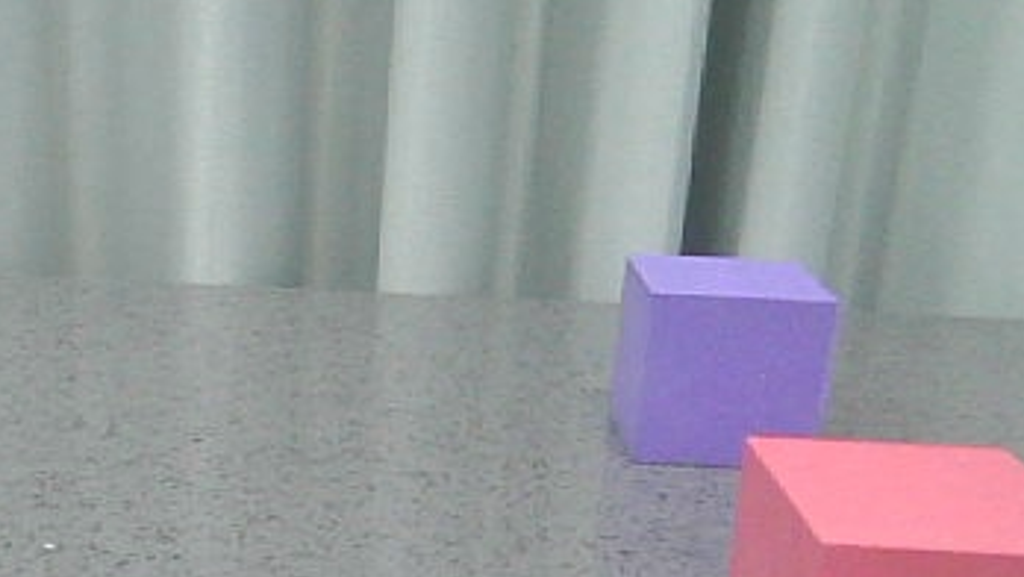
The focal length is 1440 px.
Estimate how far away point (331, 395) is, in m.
0.55
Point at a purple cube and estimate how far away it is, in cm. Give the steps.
Pixel: (725, 351)
Edges: (718, 463), (731, 257)
Span in the image = sqrt((731 - 718)**2 + (463 - 257)**2) = 206 px
Real span ~ 7.3 cm
Depth = focal length * real span / span in the image = 1440 * 7.3 / 206 = 51.0 cm
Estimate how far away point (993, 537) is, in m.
0.28
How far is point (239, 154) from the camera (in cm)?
69.7
